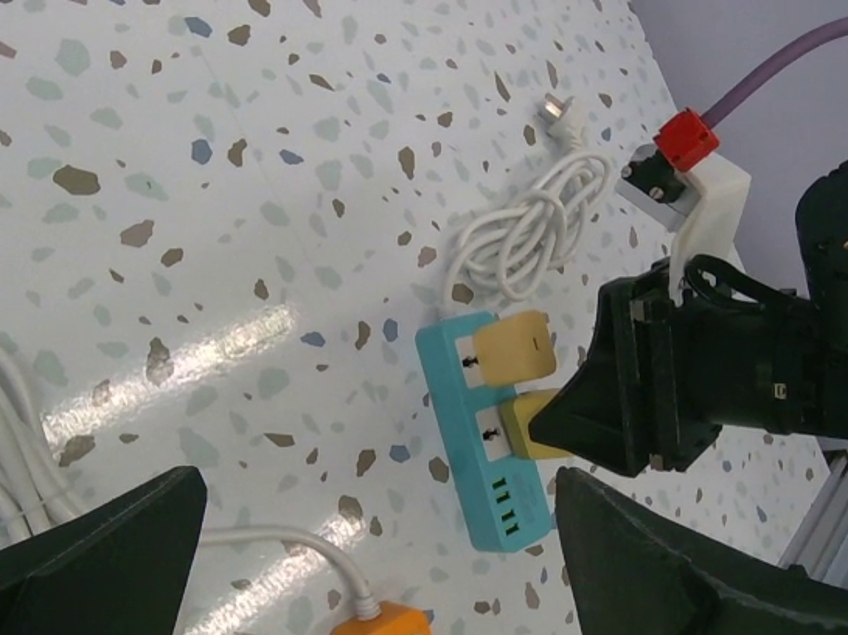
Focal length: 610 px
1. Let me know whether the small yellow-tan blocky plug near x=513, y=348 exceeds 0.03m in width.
yes
